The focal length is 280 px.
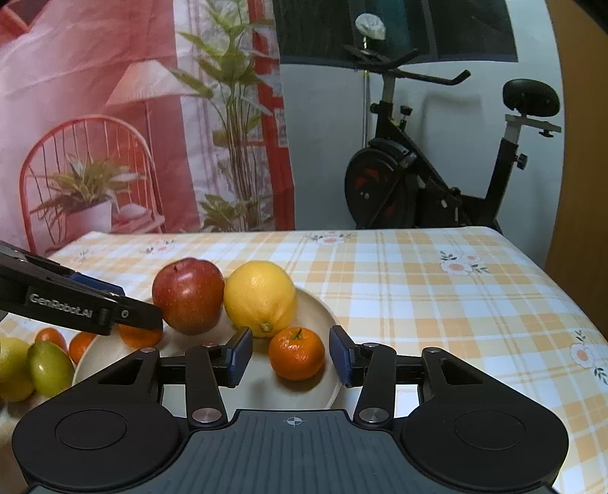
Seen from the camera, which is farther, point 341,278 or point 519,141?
point 519,141

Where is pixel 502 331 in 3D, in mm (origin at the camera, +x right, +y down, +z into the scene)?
(172, 53, 181)

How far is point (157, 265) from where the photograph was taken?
0.367 m

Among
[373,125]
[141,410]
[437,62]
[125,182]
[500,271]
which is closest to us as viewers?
[141,410]

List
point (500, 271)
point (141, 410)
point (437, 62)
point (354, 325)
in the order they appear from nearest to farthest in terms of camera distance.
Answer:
point (141, 410) → point (354, 325) → point (500, 271) → point (437, 62)

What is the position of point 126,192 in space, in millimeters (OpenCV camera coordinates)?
(-453, -204, 667)

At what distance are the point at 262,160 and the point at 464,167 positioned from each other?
884mm

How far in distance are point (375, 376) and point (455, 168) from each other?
1.334 metres

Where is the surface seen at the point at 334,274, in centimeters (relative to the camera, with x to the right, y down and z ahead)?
(4.6, 0.8, 29.8)

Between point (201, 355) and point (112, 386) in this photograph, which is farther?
point (201, 355)

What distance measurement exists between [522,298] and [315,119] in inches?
53.44

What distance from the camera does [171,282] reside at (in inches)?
7.79

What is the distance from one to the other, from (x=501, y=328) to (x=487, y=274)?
93 millimetres

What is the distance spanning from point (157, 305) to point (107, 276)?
227 mm

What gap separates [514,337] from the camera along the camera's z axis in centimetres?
17.1

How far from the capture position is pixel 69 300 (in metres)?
0.100

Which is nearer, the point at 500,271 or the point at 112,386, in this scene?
the point at 112,386

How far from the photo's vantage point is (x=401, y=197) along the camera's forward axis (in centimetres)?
112.2

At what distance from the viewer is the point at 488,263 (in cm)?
27.8

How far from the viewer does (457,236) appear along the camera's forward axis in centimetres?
35.8

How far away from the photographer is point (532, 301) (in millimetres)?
202

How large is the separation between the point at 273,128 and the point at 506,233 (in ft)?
3.408

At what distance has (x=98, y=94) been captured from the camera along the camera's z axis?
50.8 centimetres
